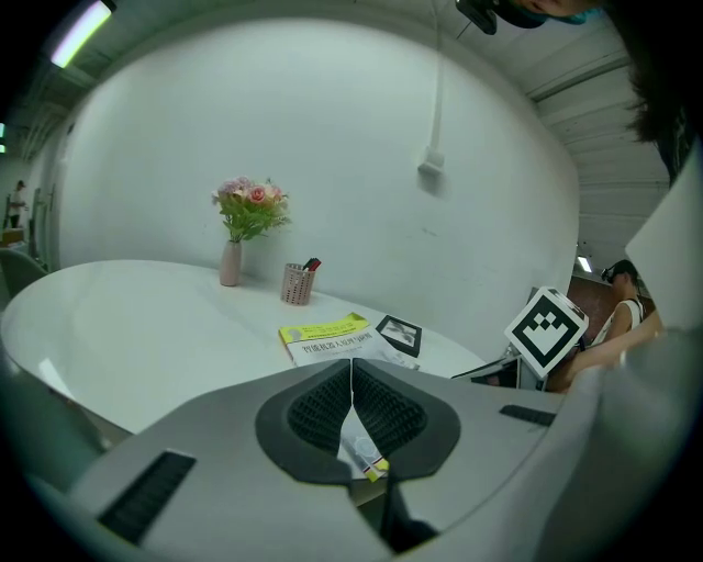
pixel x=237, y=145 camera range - 42.6 cm
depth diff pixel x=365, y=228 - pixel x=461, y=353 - 18.0 cm
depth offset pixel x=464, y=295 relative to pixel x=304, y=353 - 45.7 cm
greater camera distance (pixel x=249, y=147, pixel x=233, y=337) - Pixel x=249, y=147
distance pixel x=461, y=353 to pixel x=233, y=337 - 53.4 cm
